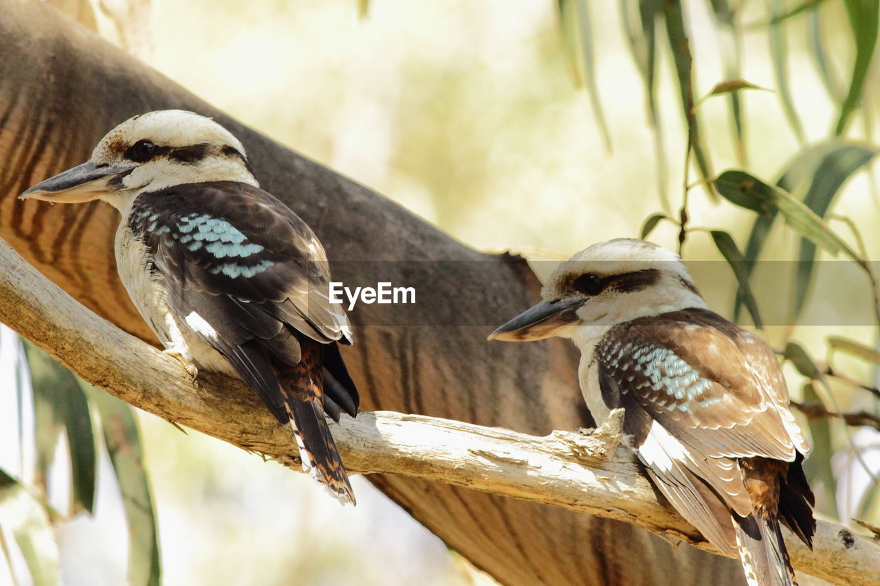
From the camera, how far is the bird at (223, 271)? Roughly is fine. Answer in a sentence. The distance between the camera and the bird at (223, 271) comes out to 42 inches.
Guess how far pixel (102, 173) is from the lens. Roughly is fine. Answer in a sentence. From the viewpoint of this photo, pixel (102, 173) is 45 inches away.
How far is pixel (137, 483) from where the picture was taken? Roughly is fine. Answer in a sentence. The distance between the camera and pixel (137, 483) comes out to 53 inches.
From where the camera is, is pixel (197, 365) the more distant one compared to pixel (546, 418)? No.
